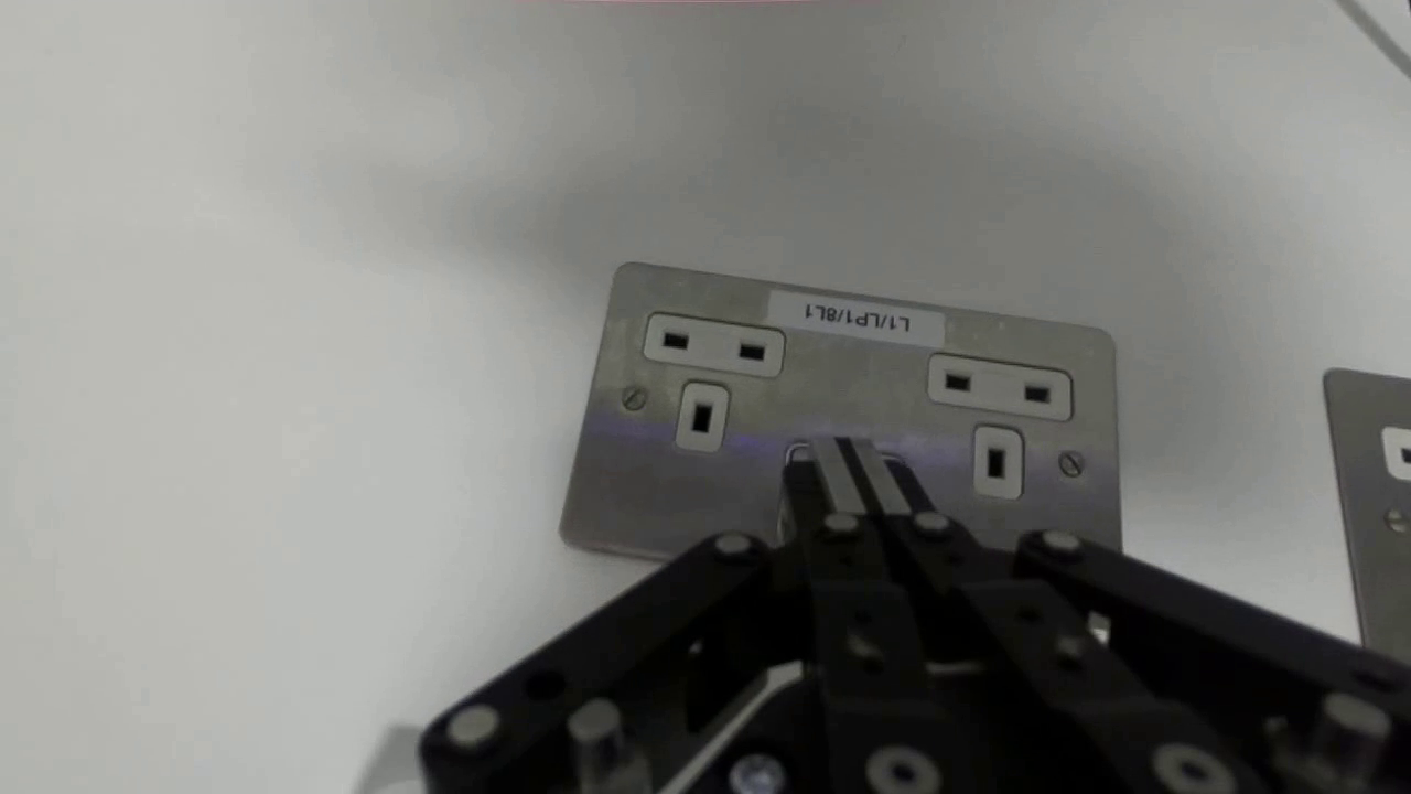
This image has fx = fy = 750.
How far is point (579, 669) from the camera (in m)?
0.09
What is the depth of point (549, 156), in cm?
24.2
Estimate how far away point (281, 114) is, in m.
0.25
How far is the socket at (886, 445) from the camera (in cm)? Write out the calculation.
Physical size ≈ 14.6 cm
Endpoints: (586, 403), (1119, 479)
Apparent size = √((1119 - 586)² + (479 - 403)²) = 538 px
Distance from the camera = focal length · physical size / apparent size = 750 · 14.6 / 538 = 20.4 cm
